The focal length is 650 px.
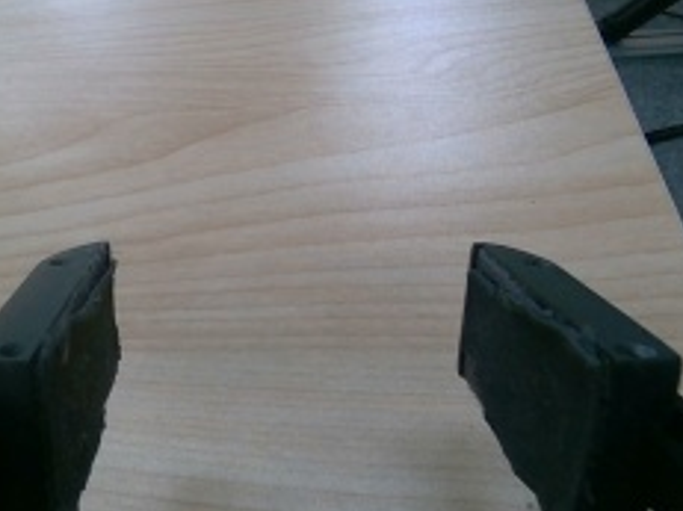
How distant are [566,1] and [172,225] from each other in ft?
0.49

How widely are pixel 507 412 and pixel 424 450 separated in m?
0.04

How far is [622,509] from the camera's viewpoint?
0.07 m

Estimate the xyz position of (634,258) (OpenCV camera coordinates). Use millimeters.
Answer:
(62, 1, 150)

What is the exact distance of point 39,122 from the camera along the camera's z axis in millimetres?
193

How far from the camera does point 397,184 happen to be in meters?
0.17

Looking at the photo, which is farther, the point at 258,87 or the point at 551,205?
the point at 258,87

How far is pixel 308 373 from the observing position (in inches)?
5.22

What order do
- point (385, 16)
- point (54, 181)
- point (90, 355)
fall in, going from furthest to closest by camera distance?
1. point (385, 16)
2. point (54, 181)
3. point (90, 355)

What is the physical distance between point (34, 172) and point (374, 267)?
0.341 ft

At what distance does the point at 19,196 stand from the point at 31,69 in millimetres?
69

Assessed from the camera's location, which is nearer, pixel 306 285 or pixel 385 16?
pixel 306 285

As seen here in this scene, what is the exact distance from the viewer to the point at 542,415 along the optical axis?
0.266ft

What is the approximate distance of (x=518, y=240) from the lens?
0.15m

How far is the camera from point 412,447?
122 millimetres

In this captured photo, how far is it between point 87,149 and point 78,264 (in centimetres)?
11.0

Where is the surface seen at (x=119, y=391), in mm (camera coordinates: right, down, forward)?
(-47, 29, 130)

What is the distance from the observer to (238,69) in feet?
0.67

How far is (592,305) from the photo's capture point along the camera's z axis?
3.22 inches

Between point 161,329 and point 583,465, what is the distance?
0.09m

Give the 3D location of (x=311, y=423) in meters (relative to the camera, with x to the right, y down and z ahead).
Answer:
(-0.006, 0.033, 0.125)

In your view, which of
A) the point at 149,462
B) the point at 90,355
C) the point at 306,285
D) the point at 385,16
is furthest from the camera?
the point at 385,16
